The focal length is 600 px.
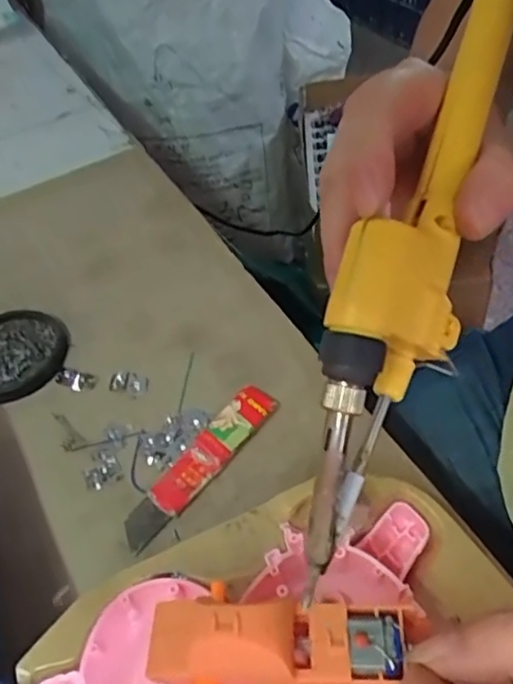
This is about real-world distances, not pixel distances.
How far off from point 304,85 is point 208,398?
65.6 cm

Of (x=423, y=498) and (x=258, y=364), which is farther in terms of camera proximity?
(x=258, y=364)

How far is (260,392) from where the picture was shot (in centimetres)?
34.5

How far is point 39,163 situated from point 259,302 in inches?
11.20

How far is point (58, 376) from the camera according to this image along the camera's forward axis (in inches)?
14.65

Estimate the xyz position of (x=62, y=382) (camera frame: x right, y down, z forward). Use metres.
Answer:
(-0.118, 0.024, 0.371)

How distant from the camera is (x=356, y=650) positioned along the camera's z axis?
19.0cm

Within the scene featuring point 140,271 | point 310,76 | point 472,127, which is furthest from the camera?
point 310,76

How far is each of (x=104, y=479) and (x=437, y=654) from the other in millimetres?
204

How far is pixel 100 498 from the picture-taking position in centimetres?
32.5

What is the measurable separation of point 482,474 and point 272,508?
0.199m

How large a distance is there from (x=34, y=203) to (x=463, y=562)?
391mm

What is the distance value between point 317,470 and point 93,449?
0.411 feet

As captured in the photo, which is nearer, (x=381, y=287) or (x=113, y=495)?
(x=381, y=287)

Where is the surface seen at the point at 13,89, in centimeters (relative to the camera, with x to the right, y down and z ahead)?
(-22.0, -22.9, 54.6)

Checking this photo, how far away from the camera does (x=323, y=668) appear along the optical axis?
0.189m

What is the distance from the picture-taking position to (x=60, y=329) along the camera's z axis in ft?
1.290

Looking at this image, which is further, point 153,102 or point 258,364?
point 153,102

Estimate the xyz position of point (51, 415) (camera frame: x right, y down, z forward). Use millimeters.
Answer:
(-118, 42, 351)

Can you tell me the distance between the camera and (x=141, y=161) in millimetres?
491

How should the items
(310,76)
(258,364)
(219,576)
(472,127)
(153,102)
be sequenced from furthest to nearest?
(310,76)
(153,102)
(258,364)
(219,576)
(472,127)

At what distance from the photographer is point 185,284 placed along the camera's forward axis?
42.0 cm

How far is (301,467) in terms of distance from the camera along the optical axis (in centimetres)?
33.0
